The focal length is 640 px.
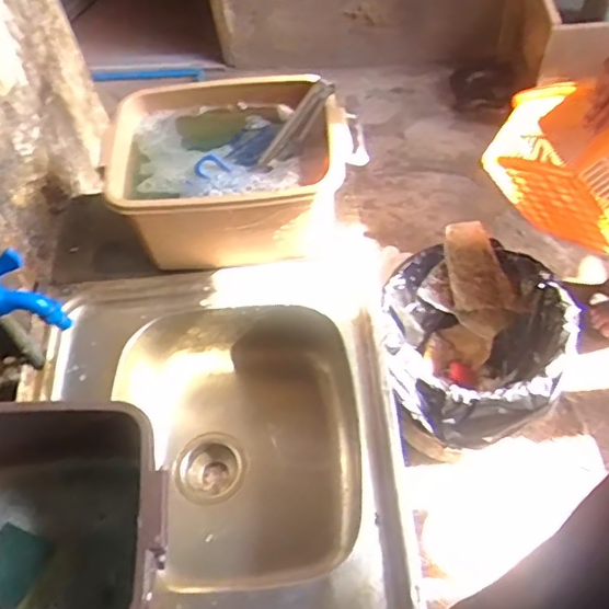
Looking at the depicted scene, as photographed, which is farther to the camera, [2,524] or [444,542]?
[444,542]

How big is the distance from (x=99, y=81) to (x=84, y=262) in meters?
1.316

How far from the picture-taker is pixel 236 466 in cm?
100.9

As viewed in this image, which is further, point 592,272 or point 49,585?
point 592,272

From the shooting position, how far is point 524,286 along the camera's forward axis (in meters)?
1.325

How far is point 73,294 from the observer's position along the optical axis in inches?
38.46

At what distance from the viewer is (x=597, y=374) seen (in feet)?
5.478

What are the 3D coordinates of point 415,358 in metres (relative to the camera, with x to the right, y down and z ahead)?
(0.251, 0.122, 1.448)

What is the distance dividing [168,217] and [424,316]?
72.4cm

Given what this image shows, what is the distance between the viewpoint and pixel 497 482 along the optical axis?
1.453m

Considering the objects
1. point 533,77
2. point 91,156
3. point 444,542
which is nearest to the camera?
point 91,156

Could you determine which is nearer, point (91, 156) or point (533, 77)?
point (91, 156)

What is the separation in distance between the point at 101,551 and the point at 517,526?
103.3 cm

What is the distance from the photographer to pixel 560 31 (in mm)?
1799

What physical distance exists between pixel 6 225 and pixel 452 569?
3.657 feet

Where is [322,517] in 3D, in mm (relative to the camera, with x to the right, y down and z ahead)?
(28, 334, 1007)

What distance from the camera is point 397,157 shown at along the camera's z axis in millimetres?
1970

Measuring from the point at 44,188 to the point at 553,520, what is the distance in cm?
126.8

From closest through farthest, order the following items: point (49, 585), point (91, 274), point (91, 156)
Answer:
point (49, 585), point (91, 274), point (91, 156)

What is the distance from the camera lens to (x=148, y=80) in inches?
81.91

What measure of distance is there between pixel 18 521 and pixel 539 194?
1113 mm

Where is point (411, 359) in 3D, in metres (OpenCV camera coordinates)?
(0.242, 0.125, 1.454)

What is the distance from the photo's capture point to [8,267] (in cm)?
55.5
